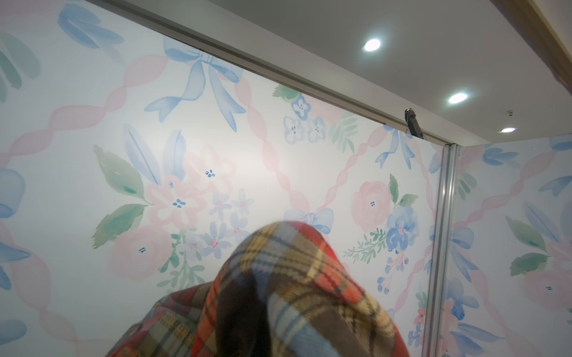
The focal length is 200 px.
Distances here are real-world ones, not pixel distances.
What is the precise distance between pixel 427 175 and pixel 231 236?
66.4cm

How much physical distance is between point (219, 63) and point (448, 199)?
31.44 inches

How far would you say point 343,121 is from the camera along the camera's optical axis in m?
0.531

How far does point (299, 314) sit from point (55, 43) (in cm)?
46.4

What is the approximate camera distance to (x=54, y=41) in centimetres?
29.0

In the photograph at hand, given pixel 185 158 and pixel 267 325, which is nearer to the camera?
pixel 267 325

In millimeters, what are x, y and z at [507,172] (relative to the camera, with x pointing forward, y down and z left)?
(576, -27, -651)

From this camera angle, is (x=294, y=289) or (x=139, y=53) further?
(x=139, y=53)

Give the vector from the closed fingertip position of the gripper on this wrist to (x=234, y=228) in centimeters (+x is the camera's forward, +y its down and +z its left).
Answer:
(32.0, 3.8, 9.6)

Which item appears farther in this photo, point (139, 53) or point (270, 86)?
point (270, 86)

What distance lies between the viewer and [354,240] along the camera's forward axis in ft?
1.813

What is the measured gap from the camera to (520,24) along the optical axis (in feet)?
4.430

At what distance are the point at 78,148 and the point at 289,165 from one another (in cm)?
36.6

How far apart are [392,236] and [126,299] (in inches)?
26.17

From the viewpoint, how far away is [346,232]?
54.1 cm

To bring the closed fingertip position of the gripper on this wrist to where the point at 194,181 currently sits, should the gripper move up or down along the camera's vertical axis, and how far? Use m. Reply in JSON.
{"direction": "up", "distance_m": 0.052}

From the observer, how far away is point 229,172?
407mm

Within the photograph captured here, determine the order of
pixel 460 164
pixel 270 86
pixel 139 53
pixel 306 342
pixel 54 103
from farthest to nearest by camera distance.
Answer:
pixel 460 164, pixel 270 86, pixel 139 53, pixel 54 103, pixel 306 342

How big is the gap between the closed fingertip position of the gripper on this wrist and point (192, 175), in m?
0.335

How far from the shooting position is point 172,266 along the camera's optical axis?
36.3cm

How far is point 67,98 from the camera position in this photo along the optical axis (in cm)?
29.8

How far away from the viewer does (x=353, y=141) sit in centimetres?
54.6

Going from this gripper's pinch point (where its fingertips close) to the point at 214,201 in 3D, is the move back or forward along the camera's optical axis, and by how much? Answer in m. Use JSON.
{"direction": "forward", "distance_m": 0.301}

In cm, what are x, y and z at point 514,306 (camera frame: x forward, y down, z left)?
(53.2, 30.7, -62.3)

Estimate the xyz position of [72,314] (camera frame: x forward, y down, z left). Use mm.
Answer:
(303, 186, 319)

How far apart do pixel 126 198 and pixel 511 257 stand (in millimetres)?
931

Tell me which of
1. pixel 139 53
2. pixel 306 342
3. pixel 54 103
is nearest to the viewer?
pixel 306 342
